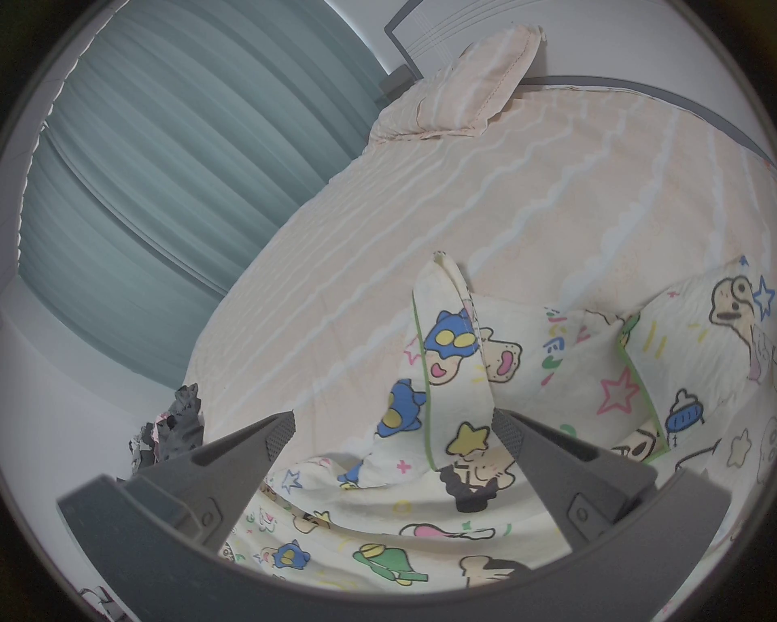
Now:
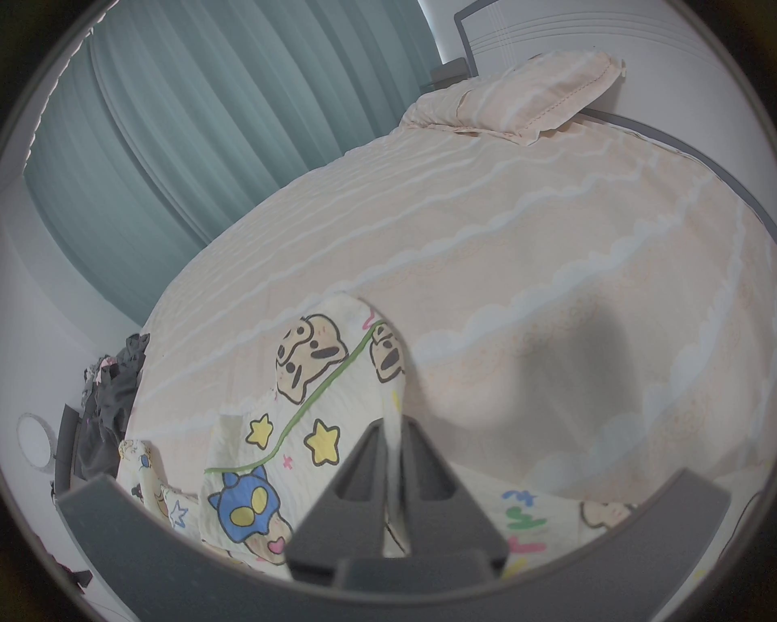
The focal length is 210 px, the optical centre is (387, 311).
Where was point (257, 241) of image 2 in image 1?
[286, 272]
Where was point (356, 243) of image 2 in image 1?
[379, 244]
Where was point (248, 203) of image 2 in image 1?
[252, 247]
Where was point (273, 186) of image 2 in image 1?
[271, 226]
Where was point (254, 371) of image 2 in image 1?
[334, 346]
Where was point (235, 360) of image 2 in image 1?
[312, 349]
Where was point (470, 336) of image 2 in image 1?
[471, 268]
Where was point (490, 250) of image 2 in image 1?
[470, 220]
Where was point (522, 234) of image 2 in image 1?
[488, 204]
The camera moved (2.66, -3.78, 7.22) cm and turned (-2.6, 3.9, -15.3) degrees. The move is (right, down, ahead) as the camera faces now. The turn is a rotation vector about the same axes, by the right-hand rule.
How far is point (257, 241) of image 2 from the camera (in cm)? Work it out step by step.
Match in image 1: (286, 272)
Lens distortion: too large to triangulate
Estimated depth ~ 37.4 cm
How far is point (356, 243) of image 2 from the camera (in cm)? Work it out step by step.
Match in image 1: (379, 244)
Lens distortion: small
Without the rotation = (379, 244) rotated by (2.6, -3.9, 15.3) degrees = (384, 232)
Shift in x = 384 - 356 = 28 px
Pixels from centre = 384 - 387 = -3 px
Depth = (focal length * move right - pixels from centre * move ahead) / shift = (210 * 2.66 - (-3) * 7.22) / 28 = (558.6 - (-21.66)) / 28 = 580.26 / 28 = 20.7 cm
